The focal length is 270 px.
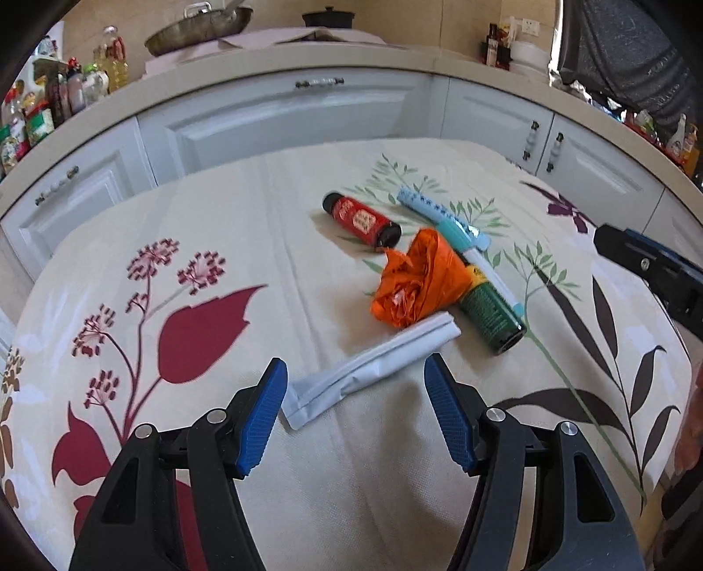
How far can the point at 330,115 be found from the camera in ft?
1.78

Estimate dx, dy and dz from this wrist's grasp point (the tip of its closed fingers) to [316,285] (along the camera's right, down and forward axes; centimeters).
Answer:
(-2.4, -4.0, 3.5)

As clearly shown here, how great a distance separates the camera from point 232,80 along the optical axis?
0.35m

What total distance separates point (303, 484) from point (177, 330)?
116mm

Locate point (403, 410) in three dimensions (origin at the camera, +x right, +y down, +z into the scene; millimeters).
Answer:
(22, 54, 116)

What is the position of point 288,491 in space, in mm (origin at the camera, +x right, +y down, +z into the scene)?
(-29, 83, 90)

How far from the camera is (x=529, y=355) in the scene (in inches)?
5.26

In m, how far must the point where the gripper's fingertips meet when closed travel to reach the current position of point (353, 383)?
0.02

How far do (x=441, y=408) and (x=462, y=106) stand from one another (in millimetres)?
845

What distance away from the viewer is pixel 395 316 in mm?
129

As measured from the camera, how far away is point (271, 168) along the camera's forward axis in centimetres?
28.6

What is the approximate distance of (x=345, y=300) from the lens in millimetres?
158

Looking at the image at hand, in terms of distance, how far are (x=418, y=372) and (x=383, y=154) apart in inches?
11.43

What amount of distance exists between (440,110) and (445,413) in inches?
35.00

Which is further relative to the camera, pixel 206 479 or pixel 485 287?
pixel 485 287

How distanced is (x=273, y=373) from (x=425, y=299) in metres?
0.08

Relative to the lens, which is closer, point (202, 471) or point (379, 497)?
point (202, 471)

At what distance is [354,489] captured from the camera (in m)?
0.09

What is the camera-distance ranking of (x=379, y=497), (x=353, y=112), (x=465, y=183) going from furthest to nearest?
(x=353, y=112) → (x=465, y=183) → (x=379, y=497)

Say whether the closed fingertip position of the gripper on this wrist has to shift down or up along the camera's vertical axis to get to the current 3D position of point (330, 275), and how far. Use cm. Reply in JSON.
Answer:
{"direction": "up", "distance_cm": 4.7}

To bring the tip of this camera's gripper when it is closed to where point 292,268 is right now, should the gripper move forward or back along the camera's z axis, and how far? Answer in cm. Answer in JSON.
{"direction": "forward", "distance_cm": 4.5}

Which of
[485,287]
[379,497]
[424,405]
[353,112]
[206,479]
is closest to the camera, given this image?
[206,479]

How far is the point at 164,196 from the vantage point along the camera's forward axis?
0.854ft

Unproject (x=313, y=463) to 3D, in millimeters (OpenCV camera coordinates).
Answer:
(-18, 73, 99)

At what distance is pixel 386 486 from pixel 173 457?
0.273 ft

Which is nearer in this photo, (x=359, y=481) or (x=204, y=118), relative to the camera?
(x=359, y=481)

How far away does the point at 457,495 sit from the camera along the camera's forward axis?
3.46 inches
